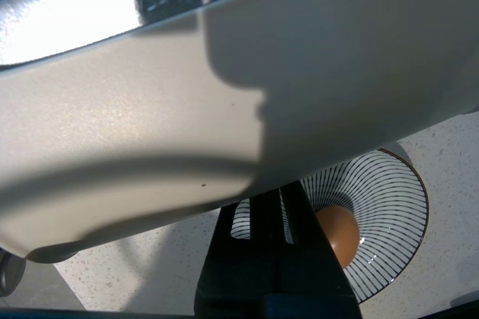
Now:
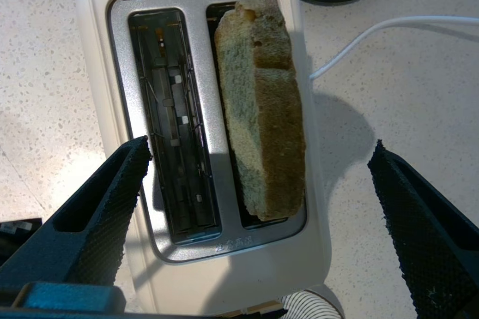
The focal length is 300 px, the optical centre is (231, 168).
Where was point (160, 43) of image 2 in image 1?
out of view
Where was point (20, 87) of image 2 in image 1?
out of view
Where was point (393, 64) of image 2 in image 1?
out of view
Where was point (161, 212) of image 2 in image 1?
out of view
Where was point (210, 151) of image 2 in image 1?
out of view
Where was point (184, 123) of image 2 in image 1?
out of view
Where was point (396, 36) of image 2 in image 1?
out of view
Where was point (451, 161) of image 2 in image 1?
out of view
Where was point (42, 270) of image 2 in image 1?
on the gripper
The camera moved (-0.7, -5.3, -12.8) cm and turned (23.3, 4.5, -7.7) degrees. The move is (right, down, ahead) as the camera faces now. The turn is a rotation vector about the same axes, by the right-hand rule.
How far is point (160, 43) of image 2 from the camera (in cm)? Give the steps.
In image 1: out of view, so can't triangulate
Depth by eye ≈ 15.7 cm
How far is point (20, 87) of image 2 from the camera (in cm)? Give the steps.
In image 1: out of view, so can't triangulate
Depth by eye ≈ 28.7 cm
